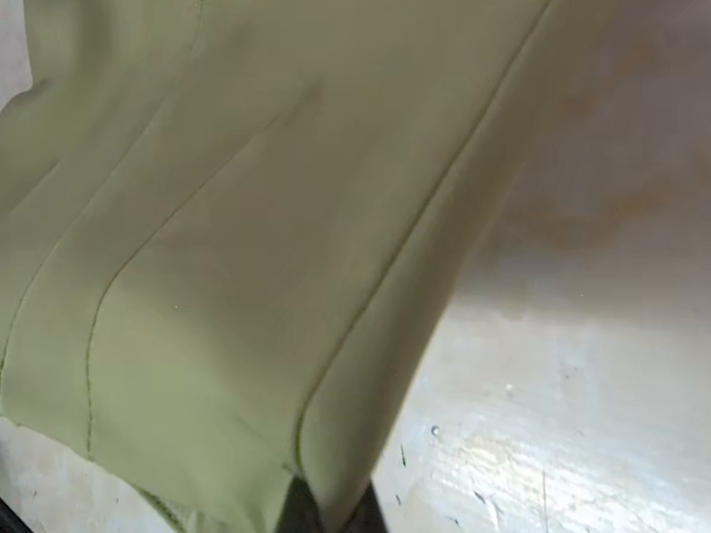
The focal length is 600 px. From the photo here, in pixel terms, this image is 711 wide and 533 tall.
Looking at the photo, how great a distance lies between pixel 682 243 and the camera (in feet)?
0.51

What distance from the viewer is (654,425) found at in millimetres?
167

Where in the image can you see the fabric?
[333,20]

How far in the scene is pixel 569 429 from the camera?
0.18m

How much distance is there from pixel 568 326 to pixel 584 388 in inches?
0.63

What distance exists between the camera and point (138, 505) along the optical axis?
0.34 meters

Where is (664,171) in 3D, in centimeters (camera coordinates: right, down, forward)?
(7.9, -2.4, 15.6)

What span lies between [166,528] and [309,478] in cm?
26.7

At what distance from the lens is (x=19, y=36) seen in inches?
16.97

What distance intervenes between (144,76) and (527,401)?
20.0 cm

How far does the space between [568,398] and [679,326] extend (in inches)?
1.43

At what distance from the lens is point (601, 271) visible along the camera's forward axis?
0.17 meters

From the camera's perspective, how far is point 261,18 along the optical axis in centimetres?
21.3

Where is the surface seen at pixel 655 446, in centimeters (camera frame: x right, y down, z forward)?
(7.6, 4.1, 16.7)

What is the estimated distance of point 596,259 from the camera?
17.0cm
